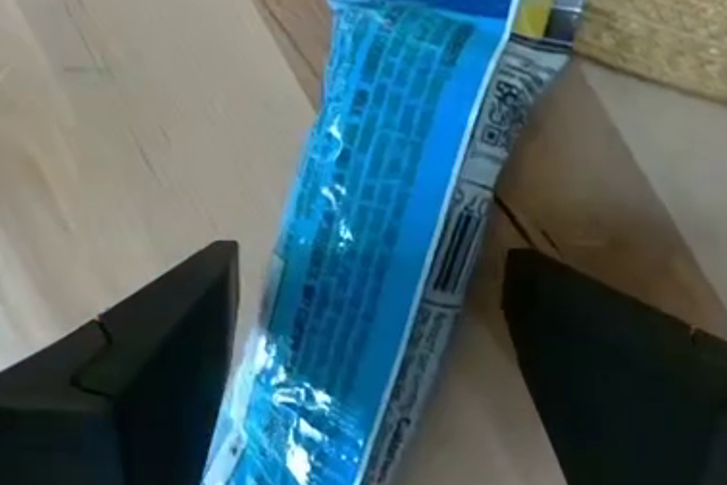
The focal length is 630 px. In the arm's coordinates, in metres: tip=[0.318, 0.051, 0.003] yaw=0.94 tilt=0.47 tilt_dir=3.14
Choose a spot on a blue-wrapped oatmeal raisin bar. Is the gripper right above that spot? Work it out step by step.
Blue-wrapped oatmeal raisin bar: pixel (395, 241)
Where the gripper would land: (387, 278)
Error right in the picture ≈ 0.005 m
Error up in the picture ≈ 0.009 m
Picture right, in the arm's axes = (cos(yaw), sin(yaw)) = (cos(0.94), sin(0.94)) = (0.590, 0.808)
Picture up, in the arm's axes = (-sin(yaw), cos(yaw)) = (-0.808, 0.590)
Move = error right × picture right + error up × picture up = 0.005 × (0.590, 0.808) + 0.009 × (-0.808, 0.590) = (-0.004, 0.009) m
Goal = tip + move = (0.318, 0.051) + (-0.004, 0.009) = (0.314, 0.060) m
Length of the move = √((-0.004)² + 0.009²) = 0.010 m
Lined up (within 0.02 m)? 0.010 < 0.02, so yes
